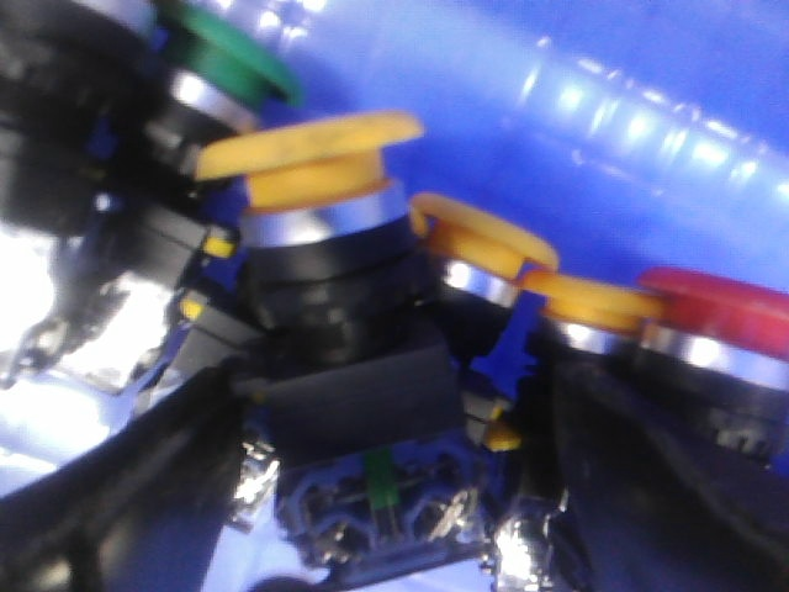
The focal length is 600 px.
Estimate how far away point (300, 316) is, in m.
0.102
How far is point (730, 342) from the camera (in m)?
0.116
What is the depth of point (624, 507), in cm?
9.1
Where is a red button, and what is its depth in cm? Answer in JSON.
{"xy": [746, 315], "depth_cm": 11.4}
